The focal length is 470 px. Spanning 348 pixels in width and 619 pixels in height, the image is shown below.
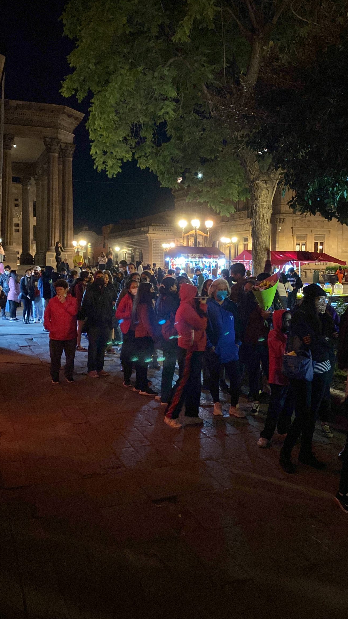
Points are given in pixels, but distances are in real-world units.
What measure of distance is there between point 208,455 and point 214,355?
1.53m

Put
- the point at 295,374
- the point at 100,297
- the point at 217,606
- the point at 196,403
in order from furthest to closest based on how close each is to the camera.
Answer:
the point at 100,297 → the point at 196,403 → the point at 295,374 → the point at 217,606

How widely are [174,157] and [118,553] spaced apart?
47.9 ft

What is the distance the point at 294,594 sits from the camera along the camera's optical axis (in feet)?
9.37

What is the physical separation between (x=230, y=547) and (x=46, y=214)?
3939 cm

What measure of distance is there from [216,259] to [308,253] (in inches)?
344

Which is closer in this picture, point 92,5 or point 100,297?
point 100,297

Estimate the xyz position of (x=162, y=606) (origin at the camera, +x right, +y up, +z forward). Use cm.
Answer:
(-7, -171, 274)

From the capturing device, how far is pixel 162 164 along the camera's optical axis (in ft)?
52.2

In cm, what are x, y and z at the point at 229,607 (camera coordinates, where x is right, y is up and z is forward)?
(32, -171, 274)

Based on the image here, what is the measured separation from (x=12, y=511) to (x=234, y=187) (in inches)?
569

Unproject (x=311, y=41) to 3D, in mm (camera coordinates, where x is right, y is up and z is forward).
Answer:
(2008, 3906, 6734)

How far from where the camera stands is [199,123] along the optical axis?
50.3 feet

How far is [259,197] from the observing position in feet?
46.7

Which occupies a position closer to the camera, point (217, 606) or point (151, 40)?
point (217, 606)

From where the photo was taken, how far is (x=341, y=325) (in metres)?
3.92

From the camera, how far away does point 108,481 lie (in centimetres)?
434

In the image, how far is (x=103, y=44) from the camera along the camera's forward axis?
12.5 metres

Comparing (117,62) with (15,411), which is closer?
(15,411)

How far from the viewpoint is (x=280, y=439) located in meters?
5.53

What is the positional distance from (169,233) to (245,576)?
166 ft

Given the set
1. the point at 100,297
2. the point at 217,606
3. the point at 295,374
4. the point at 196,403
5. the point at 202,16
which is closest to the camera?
the point at 217,606

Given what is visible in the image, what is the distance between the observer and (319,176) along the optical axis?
745 centimetres
